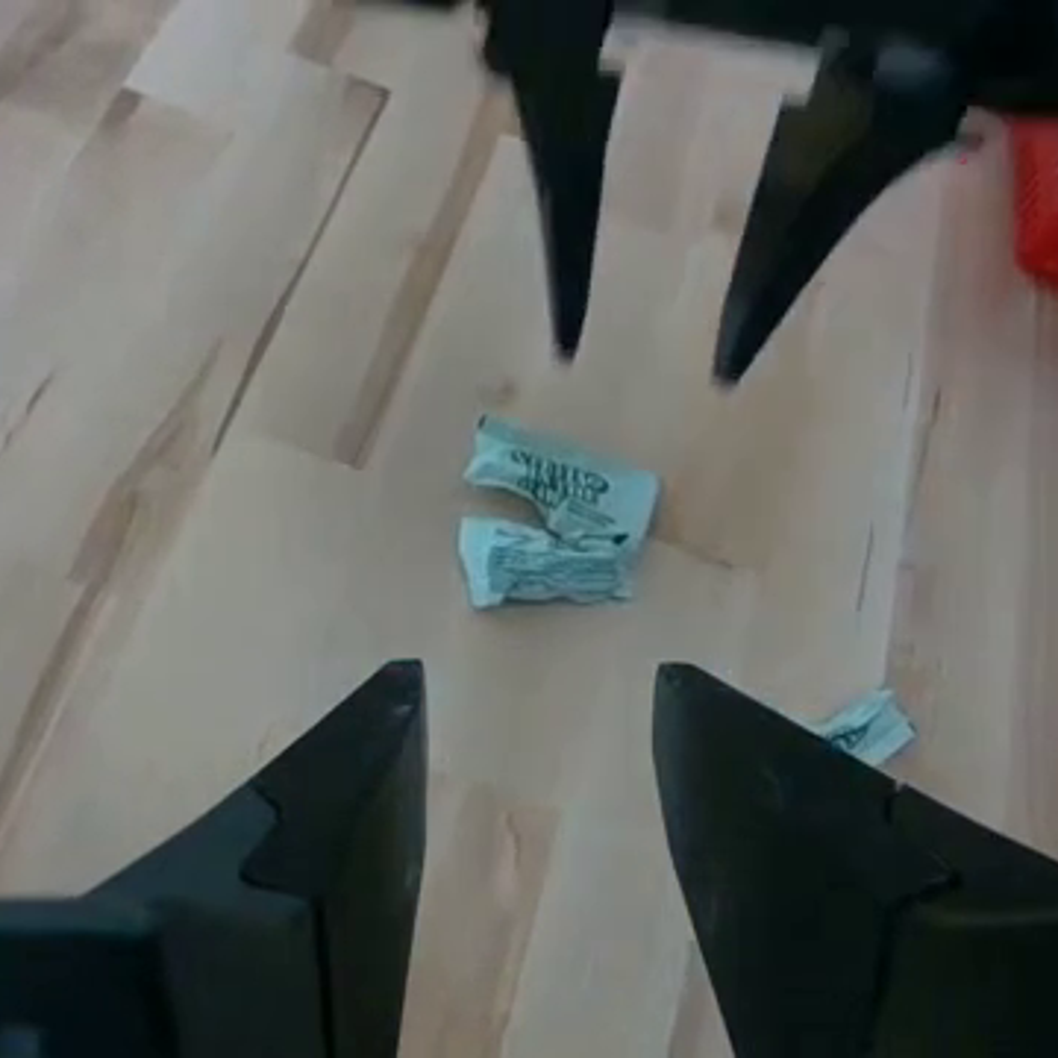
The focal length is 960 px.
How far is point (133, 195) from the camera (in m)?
0.320
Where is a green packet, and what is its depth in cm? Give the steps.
Pixel: (589, 495)
Endpoints: (474, 457), (651, 521)
Size in the image = sqrt((651 - 474)^2 + (521 - 457)^2) = 188 px
Physical size: about 6.0 cm
Depth = focal length * physical size / size in the image = 960 * 6.0 / 188 = 30.6 cm
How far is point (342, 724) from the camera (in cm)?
8.8
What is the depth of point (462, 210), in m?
0.342
